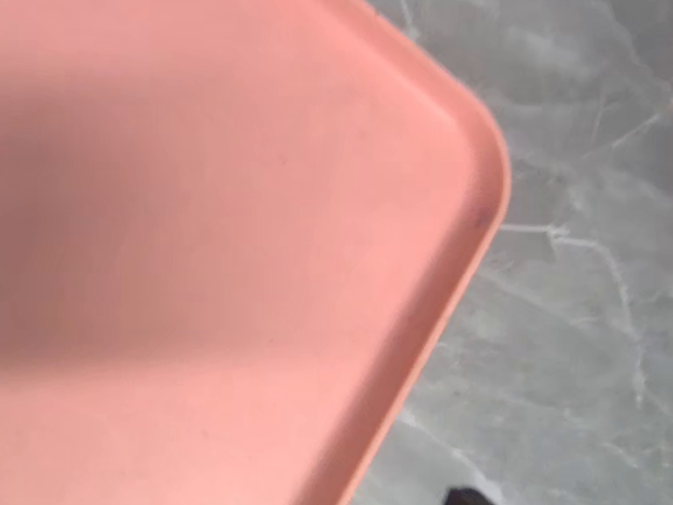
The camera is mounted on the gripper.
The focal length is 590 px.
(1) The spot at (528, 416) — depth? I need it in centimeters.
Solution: roughly 25.3 centimeters
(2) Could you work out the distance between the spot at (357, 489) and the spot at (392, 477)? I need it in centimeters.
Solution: roughly 1.4 centimeters
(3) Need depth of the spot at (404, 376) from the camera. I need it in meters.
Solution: roughly 0.225 meters
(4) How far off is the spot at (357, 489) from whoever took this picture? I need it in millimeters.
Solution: roughly 223 millimeters
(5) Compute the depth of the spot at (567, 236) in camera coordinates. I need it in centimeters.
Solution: roughly 27.1 centimeters
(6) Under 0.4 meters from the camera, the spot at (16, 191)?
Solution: yep
